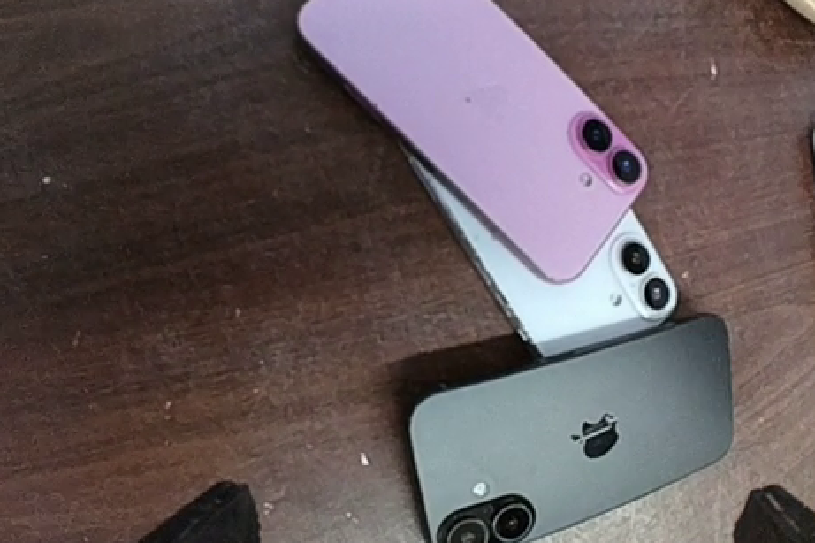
From the camera's view, is the gripper positioned to the right of the black phone seen at (534, 450)?
Answer: No.
If the goal is alignment with the purple phone seen at (428, 52), is the correct sideways move for the gripper right or left?
Answer: Left.
Within the camera frame, is the black phone seen at (534, 450) situated up or down from the purple phone seen at (428, 52)?
Answer: Down.
Moving 40 cm along the pointing direction, do the gripper's fingertips overshoot the purple phone seen at (428, 52)?
Answer: Yes.
Suppose the gripper extends 5 cm forward. Do the fingertips end up beyond the point level with the black phone seen at (534, 450)?
Answer: No.
